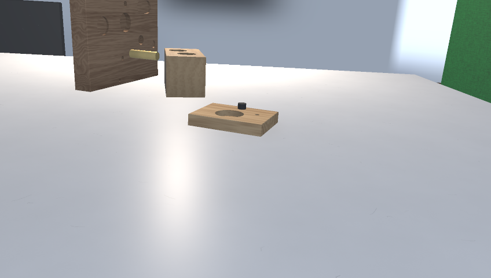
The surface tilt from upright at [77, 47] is 0 deg.
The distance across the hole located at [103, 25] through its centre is 3 cm.
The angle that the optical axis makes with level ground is 17 deg.
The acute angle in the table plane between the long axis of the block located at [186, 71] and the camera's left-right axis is 78 deg.
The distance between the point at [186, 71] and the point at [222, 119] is 18 cm.
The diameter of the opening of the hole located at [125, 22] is 3 cm.
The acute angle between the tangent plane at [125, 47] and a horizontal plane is 90 deg.
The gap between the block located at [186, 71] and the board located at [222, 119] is 9 cm.
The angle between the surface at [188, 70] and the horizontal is 90 deg.
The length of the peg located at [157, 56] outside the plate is 5 cm.
